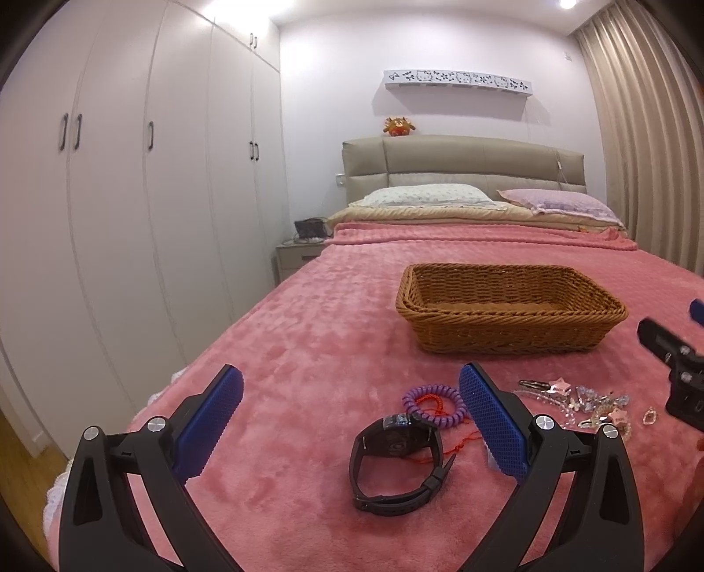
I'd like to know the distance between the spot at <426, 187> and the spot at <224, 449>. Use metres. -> 1.394 m
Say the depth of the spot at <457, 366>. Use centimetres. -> 25.6 cm
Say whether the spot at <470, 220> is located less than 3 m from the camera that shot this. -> yes
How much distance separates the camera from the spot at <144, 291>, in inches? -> 31.2 in
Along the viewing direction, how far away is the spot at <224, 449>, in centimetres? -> 16.9 cm
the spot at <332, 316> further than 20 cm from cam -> yes
